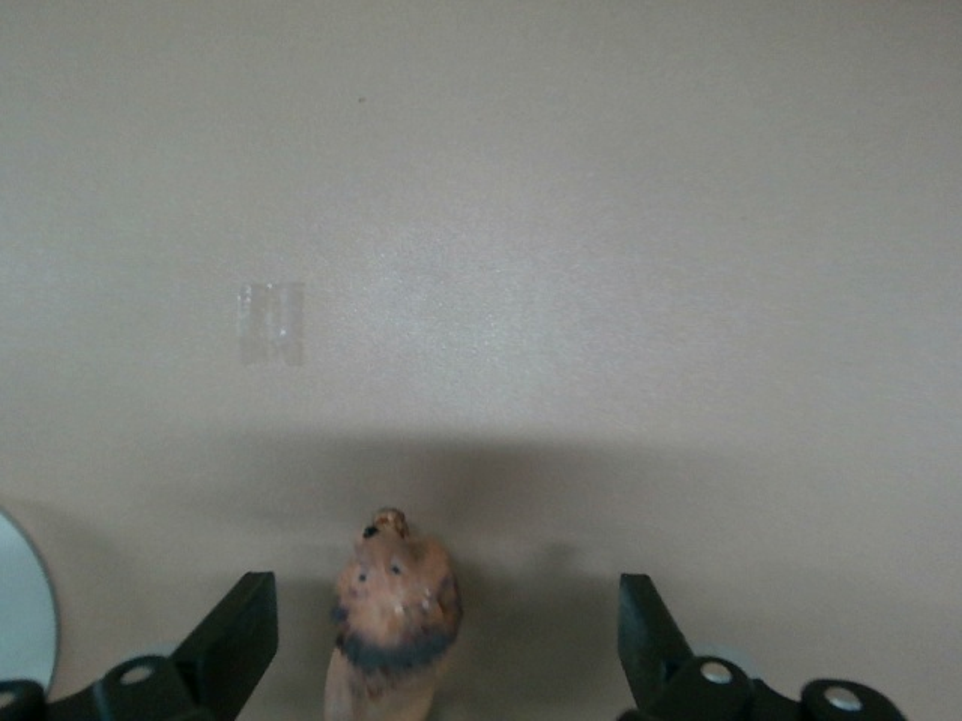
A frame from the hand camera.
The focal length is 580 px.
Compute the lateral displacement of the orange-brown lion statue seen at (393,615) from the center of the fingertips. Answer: 11 millimeters left.
